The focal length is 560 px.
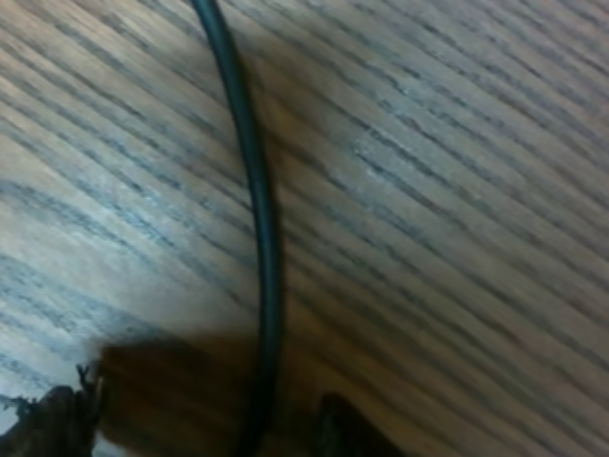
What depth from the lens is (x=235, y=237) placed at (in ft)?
0.319

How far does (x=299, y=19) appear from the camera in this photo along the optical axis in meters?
0.094

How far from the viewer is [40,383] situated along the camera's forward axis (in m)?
0.097

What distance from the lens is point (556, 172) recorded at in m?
0.101

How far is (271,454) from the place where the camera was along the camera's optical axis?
0.102 metres

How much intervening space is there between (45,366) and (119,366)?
0.046 ft

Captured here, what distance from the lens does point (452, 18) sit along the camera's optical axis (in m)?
0.097

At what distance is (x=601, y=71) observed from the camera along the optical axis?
0.100 metres

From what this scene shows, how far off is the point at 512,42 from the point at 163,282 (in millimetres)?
71

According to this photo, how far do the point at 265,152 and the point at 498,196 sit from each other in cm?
4.0

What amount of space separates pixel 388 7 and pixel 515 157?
33 mm

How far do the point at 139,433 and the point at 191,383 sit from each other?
0.045ft

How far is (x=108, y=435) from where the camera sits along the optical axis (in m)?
0.099

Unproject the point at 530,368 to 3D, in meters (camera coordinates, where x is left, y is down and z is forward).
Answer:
(-0.038, 0.024, 0.104)

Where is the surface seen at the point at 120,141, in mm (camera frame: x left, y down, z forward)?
(32, -15, 94)

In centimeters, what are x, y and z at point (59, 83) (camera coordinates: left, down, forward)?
(4.3, -2.6, 9.2)

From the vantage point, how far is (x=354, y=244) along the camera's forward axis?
9.9 centimetres
